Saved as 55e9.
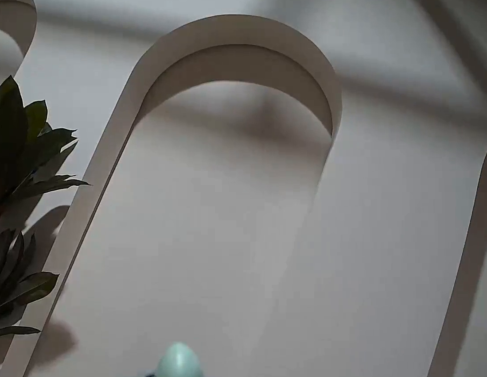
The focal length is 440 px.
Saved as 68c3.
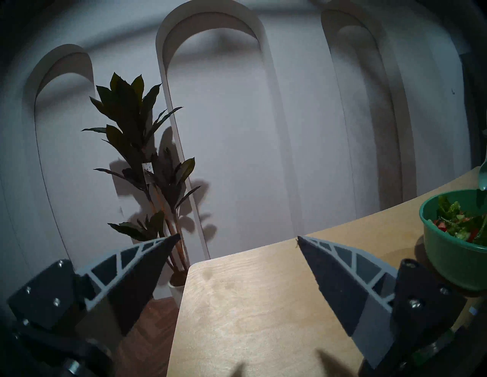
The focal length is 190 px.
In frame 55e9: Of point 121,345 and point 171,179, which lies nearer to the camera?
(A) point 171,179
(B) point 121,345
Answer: B
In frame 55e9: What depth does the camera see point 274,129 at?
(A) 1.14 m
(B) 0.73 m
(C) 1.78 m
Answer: C
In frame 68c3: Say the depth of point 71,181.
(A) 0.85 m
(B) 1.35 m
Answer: B
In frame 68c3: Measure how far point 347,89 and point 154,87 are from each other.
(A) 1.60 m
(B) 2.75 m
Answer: A
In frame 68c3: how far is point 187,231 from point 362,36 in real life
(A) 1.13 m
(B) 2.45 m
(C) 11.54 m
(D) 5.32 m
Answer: B
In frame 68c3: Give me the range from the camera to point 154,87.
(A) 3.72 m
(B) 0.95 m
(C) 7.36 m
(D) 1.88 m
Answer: B
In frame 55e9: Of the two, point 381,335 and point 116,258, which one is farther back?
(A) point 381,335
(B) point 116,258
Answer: B
